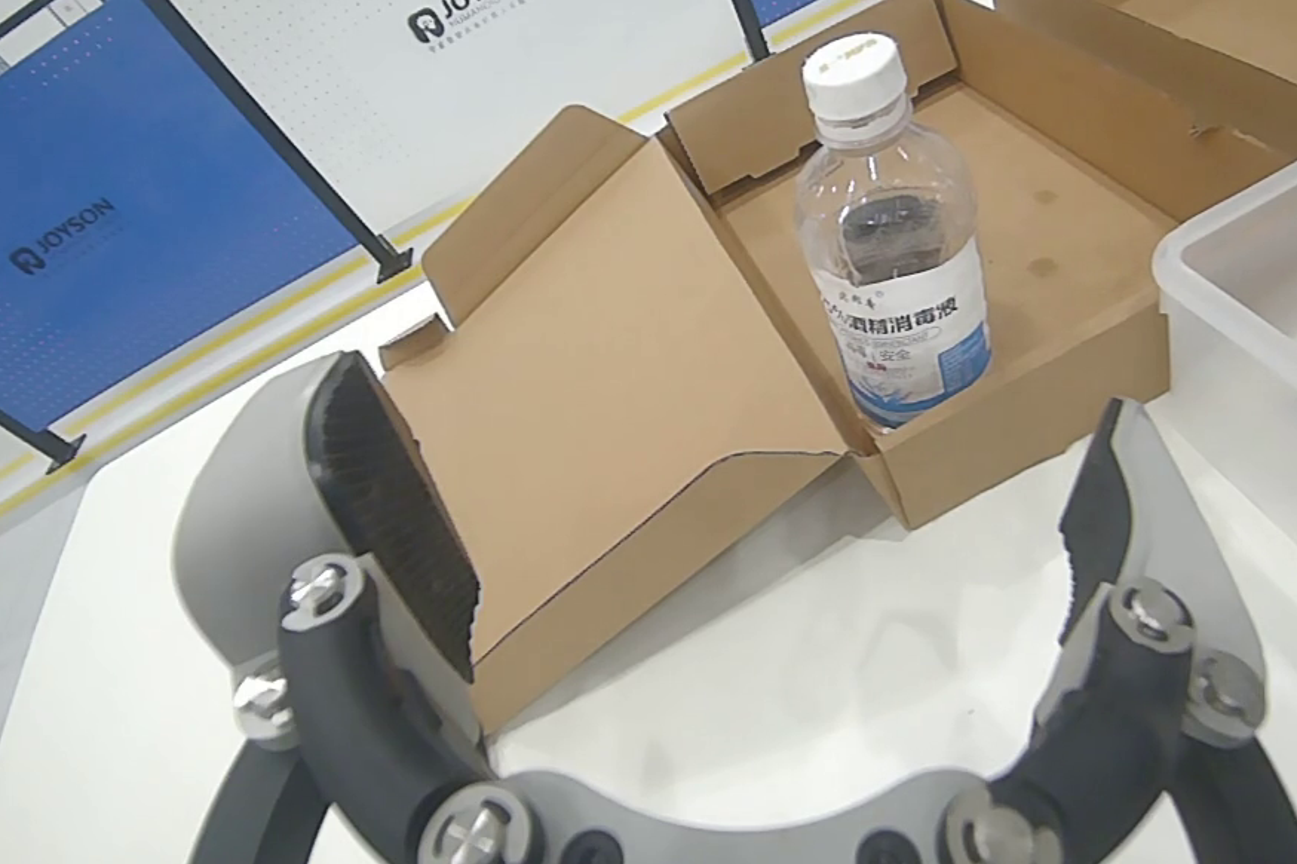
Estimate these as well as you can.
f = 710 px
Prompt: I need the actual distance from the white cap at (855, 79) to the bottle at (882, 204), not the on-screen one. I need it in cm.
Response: 4.2 cm

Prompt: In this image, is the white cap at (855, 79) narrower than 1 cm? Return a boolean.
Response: false

